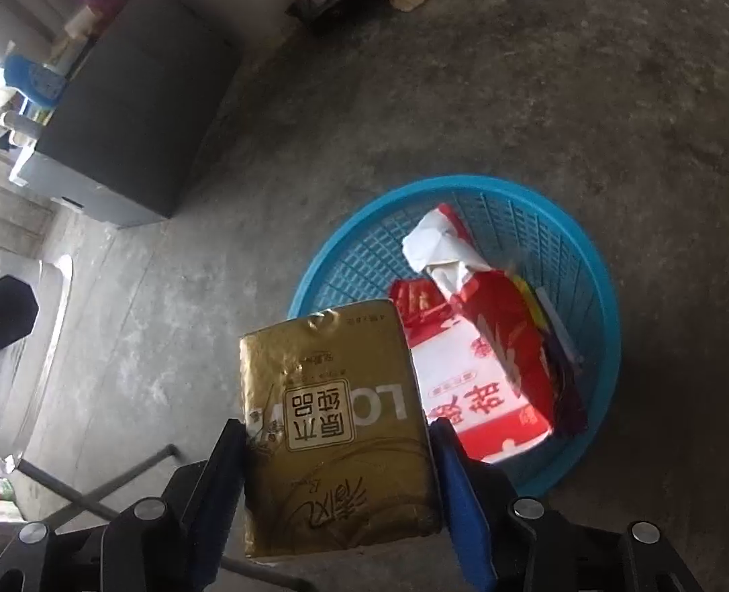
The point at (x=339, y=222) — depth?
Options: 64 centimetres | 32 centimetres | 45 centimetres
64 centimetres
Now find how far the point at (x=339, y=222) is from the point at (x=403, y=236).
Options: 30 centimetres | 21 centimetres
30 centimetres
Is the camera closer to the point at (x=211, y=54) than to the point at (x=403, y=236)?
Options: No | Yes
No
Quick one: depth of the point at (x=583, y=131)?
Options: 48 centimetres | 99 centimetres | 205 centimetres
48 centimetres
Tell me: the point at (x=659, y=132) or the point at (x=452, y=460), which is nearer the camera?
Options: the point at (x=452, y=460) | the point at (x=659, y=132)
the point at (x=452, y=460)
